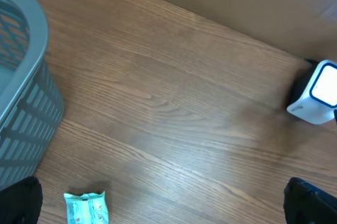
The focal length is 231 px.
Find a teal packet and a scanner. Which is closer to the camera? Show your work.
Teal packet: pixel (84, 215), depth ≈ 40.9 cm
Scanner: pixel (321, 93), depth ≈ 50.1 cm
Compare the depths: 40.9 < 50.1
Closer: teal packet
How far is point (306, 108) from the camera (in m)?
0.512
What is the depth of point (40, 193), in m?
0.099
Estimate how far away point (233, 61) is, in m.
0.573
